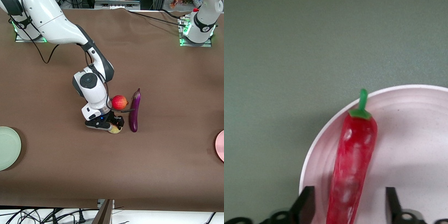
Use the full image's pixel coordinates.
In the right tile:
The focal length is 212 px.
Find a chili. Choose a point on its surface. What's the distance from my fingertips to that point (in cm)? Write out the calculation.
Where the fingertips would meet: pixel (349, 197), depth ≈ 16.4 cm
Chili: pixel (351, 170), depth ≈ 17.7 cm
Forward = object depth − fingertip depth = 17.7 − 16.4 = 1.3 cm
Right of the fingertips ≈ 0.0 cm
Down from the fingertips ≈ -1.8 cm
Distance = √(forward² + right² + down²) = √(1.3² + 0.0² + (-1.8)²) = 2.2 cm
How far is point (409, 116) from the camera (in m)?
0.19
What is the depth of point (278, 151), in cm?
21.4
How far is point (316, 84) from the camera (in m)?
0.20
